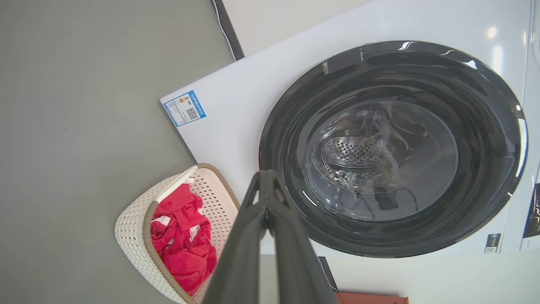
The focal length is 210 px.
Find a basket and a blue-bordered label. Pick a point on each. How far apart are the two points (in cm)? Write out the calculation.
Basket: at (209, 187), depth ≈ 52.0 cm
Blue-bordered label: at (184, 109), depth ≈ 50.4 cm
Offset across the image ≈ 20.0 cm
Depth offset = 52.0 − 50.4 = 1.6 cm
Total distance = √(offset across the image² + depth offset²) = √(20.0² + 1.6²) = 20.1 cm
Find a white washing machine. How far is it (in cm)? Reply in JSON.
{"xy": [383, 107], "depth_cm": 38.7}
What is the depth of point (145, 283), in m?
0.429
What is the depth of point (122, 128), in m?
0.438
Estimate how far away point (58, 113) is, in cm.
34.2
